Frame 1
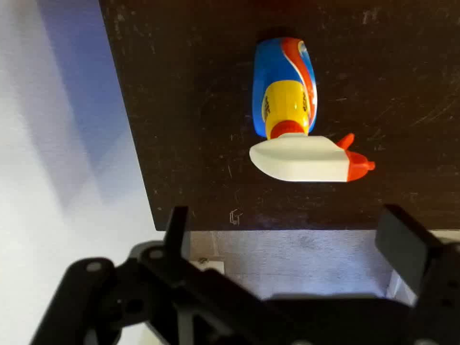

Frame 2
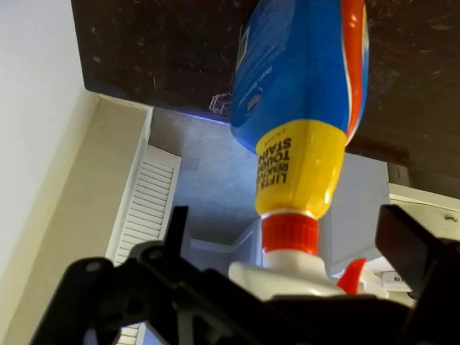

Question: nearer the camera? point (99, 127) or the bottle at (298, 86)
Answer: The bottle at (298, 86)

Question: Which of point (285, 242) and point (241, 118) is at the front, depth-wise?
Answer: Point (285, 242)

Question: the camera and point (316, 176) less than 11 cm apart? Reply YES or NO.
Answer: NO

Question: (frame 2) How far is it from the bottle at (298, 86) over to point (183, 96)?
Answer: 22.9 cm

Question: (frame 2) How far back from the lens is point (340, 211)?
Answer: 135.0 cm

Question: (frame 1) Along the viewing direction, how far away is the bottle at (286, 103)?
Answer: 33.7 cm

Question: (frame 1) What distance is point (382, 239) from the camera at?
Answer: 15.7 cm

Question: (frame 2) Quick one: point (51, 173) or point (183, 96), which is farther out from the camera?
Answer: Point (51, 173)

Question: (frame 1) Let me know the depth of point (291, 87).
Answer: 34.9 cm

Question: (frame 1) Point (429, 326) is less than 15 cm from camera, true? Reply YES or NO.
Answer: YES

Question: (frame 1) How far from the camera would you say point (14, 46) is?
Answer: 55.4 cm

